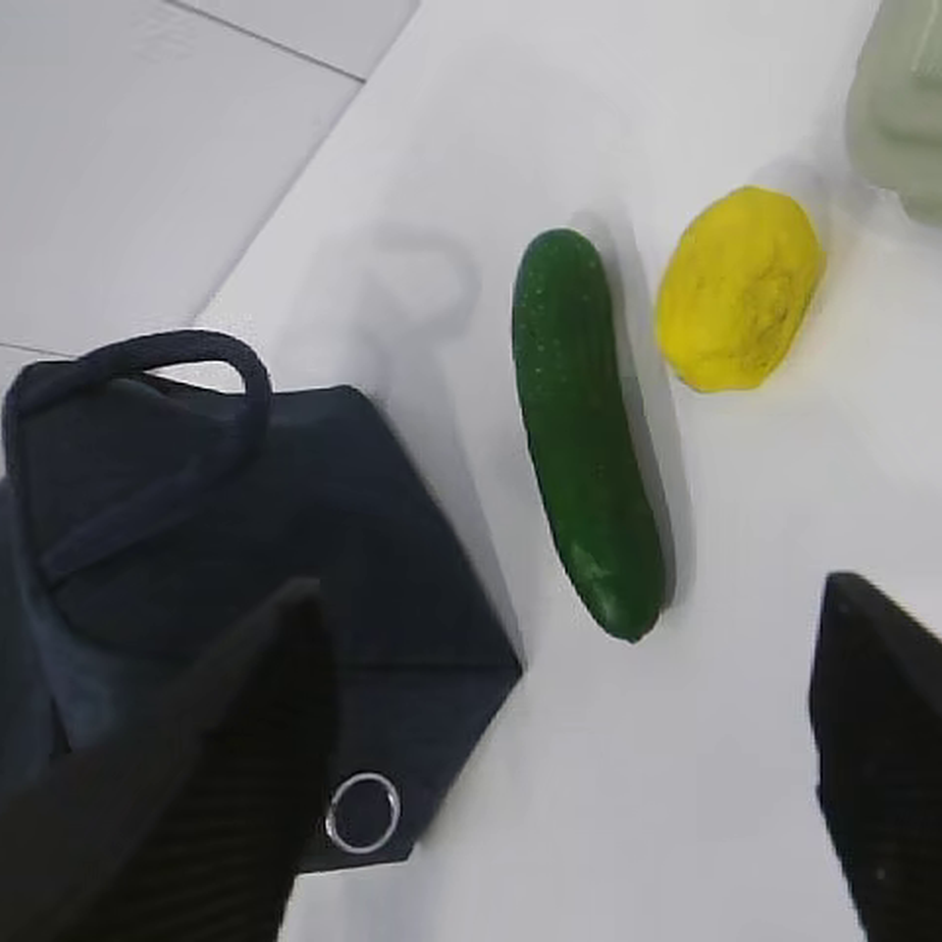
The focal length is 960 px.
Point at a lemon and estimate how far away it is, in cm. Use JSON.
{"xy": [738, 289], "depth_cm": 30.2}
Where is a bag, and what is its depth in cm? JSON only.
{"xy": [201, 532], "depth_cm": 35.7}
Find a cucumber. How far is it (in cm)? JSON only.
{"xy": [581, 420], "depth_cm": 35.9}
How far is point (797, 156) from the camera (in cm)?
34.2
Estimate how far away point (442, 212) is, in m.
0.53
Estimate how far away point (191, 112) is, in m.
0.63
